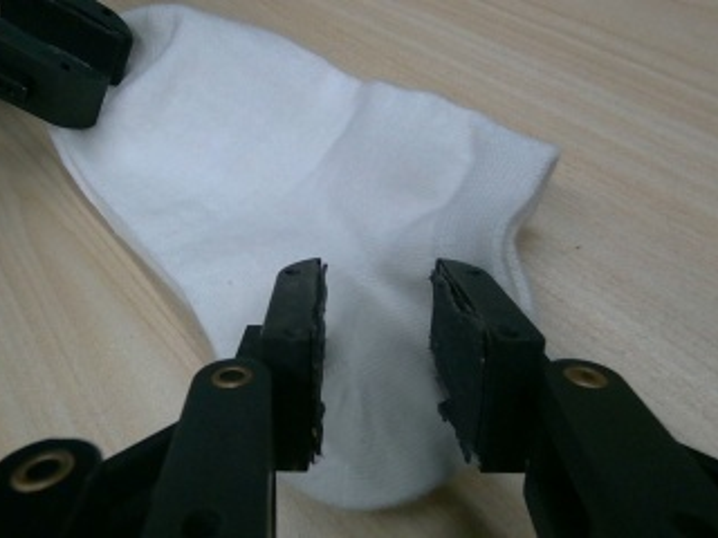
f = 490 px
Input: Range to the white sock seen at 310,158, in cm? Number only.
Output: 13.3
Input: From the camera, how far is the spot at 429,59, in cm? Number only.
Output: 15.6
Input: How far back from the lens is the spot at 21,332, in cm? Number only.
Output: 13.9
Input: Would the spot at 642,23 be more than 8 centimetres from the camera in this shot? Answer yes or no.
Output: Yes.
Input: I'd like the distance from the camera to the spot at 416,39. Give it in cm. Number only.
Output: 16.1
Input: what depth is the spot at 122,169 at
Give it in cm. Number only.
Output: 15.4
Input: In three-dimensional space, how far apart are the spot at 122,169 and the white sock seen at 310,158, in cm? Number only.
Output: 6.7
